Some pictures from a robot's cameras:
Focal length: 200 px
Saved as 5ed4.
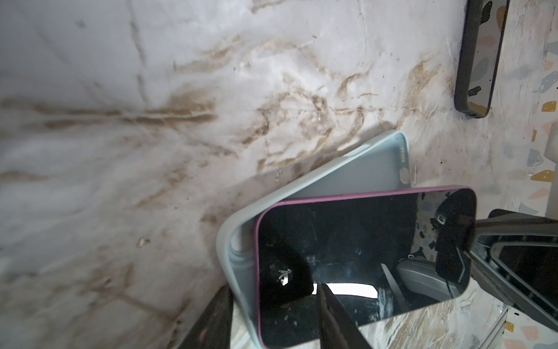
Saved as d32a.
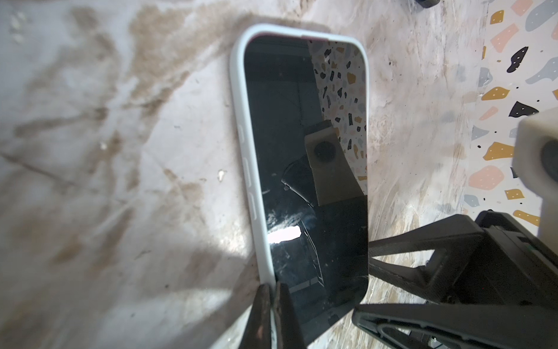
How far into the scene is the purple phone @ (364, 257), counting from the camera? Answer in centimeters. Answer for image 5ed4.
The purple phone @ (364, 257) is at a depth of 11cm.

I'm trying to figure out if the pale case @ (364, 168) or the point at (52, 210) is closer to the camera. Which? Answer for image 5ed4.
Between the pale case @ (364, 168) and the point at (52, 210), the one that comes first in depth is the point at (52, 210).

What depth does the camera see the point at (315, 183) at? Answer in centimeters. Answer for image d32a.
The point at (315, 183) lies at roughly 11cm from the camera.

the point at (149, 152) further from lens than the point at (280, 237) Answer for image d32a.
No.

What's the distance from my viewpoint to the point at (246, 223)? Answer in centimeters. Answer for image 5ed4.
Seen from the camera, the point at (246, 223) lies at a depth of 9cm.

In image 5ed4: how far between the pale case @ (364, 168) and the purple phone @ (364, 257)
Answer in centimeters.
The 3D distance between the pale case @ (364, 168) and the purple phone @ (364, 257) comes to 5cm.

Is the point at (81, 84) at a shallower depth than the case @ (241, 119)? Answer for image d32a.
Yes.

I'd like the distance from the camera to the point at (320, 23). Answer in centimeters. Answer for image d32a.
The range from the camera to the point at (320, 23) is 11cm.

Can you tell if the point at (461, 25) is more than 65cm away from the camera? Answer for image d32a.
No.

